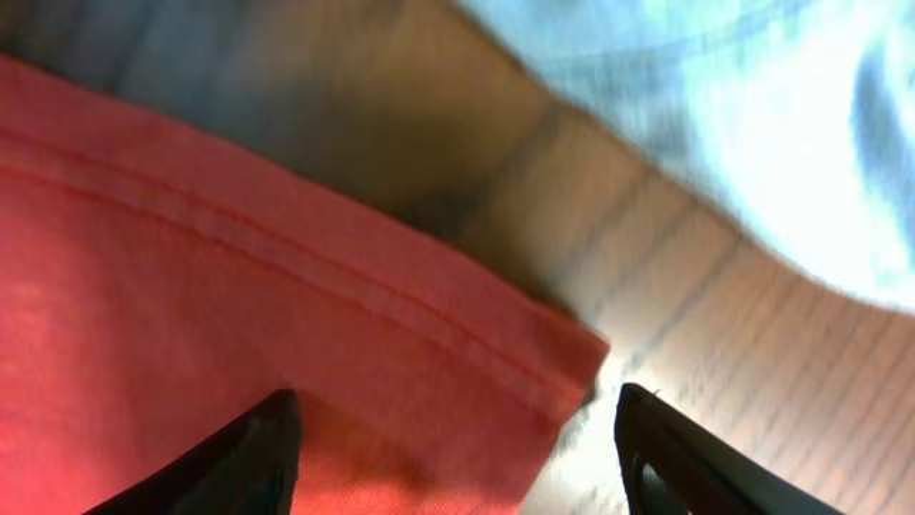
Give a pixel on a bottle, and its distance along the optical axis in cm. not in the image
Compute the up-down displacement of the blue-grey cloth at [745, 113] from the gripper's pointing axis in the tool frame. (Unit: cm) up by 6.0 cm
